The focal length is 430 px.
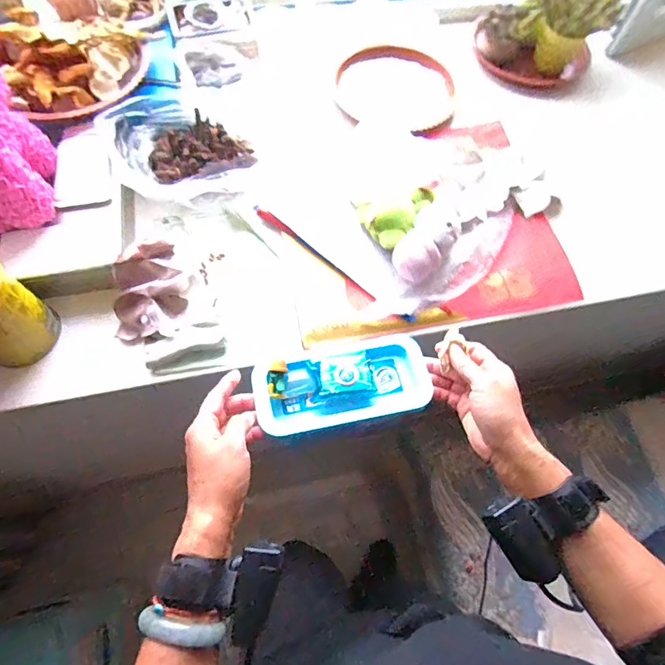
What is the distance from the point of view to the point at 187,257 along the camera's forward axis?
657 mm

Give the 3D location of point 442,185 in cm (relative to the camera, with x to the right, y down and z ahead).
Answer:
(17.2, -22.9, 66.8)

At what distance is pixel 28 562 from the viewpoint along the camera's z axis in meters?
0.924

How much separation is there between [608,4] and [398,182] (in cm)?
54.5

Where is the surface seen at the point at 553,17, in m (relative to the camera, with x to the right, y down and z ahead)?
(0.416, -0.594, 0.806)

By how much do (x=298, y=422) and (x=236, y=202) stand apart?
412mm

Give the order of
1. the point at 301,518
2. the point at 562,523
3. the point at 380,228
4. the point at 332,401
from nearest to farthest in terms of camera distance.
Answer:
the point at 562,523 < the point at 332,401 < the point at 380,228 < the point at 301,518

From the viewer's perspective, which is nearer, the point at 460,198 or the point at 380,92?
the point at 460,198

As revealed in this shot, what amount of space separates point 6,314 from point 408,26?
899 millimetres

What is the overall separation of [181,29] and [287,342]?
59.9 centimetres

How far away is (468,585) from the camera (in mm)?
893

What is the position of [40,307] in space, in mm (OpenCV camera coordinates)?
(-389, -34, 571)

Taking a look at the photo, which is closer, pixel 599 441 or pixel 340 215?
pixel 340 215

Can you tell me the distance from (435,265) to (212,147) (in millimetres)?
411

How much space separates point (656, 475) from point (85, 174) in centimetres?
129.2

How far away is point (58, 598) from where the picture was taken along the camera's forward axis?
93.0 centimetres

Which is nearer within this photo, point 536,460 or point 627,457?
point 536,460

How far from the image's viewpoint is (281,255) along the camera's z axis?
675 mm

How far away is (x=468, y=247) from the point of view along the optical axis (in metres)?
0.653

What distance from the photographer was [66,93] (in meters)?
0.636

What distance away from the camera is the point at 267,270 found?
66.5 centimetres

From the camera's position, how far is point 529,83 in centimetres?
90.6

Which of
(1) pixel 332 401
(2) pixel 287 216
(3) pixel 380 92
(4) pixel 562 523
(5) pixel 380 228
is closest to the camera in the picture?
(4) pixel 562 523
